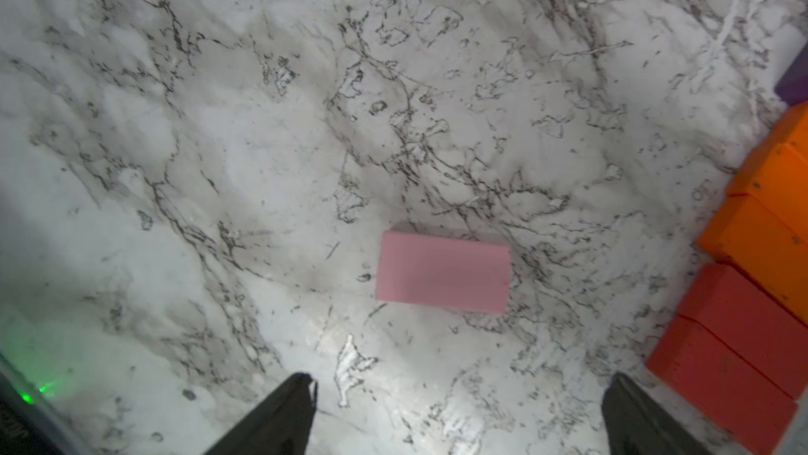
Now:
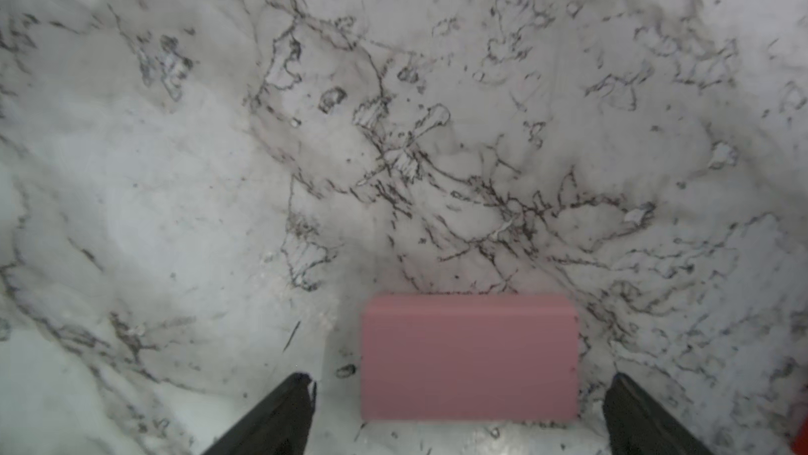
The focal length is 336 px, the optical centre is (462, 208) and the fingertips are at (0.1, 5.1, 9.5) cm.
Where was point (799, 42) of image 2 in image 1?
[663, 111]
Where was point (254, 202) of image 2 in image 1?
[321, 163]
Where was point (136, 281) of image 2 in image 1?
[238, 203]
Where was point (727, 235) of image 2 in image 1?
[612, 222]
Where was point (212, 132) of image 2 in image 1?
[301, 117]
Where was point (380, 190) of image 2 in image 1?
[400, 166]
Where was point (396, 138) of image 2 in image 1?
[414, 136]
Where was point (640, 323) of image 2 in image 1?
[554, 270]
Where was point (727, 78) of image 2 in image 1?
[618, 127]
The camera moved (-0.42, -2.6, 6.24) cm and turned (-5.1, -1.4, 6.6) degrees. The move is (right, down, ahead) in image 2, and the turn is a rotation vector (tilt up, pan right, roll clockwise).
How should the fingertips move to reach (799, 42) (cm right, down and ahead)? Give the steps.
Match in image 1: (663, 111)
Lens distortion: small
With the camera's turn undone = (663, 111) rotated by (5.1, 1.4, -6.6) degrees = (666, 52)
Shift in x = 666 - 799 = -133 px
Pixels from centre = 666 - 462 = 204 px
Depth = (focal length * move right - pixels from centre * move ahead) / shift = (336 * (-0.42) - 204 * 6.24) / (-133) = (-141.12 - 1272.96) / (-133) = -1414.08 / (-133) = 10.6 cm
Right of the camera ~ 10.7 cm
Down from the camera ~ -4.9 cm
Offset = (right, down, depth) - fingertips = (10.7, -4.9, 10.6) - (0.1, 5.1, 9.5) = (10.6, -10.0, 1.1) cm
Between the fingers? no
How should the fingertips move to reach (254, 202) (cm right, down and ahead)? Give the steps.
Match in image 1: (321, 163)
Lens distortion: small
With the camera's turn undone = (321, 163) rotated by (5.1, 1.4, -6.6) degrees = (323, 149)
Shift in x = 323 - 254 = 69 px
Pixels from centre = 323 - 462 = -139 px
Depth = (focal length * move right - pixels from centre * move ahead) / shift = (336 * (-0.42) - (-139) * 6.24) / 69 = (-141.12 - (-867.36)) / 69 = 726.24 / 69 = 10.5 cm
Right of the camera = (x - centre x) * depth / focal length = (254 - 462) * 10.5 / 336 = -6.5 cm
Down from the camera = (y - centre y) * depth / focal length = (202 - 208) * 10.5 / 336 = -0.2 cm
Offset = (right, down, depth) - fingertips = (-6.5, -0.2, 10.5) - (0.1, 5.1, 9.5) = (-6.6, -5.3, 1.0) cm
Between the fingers? no
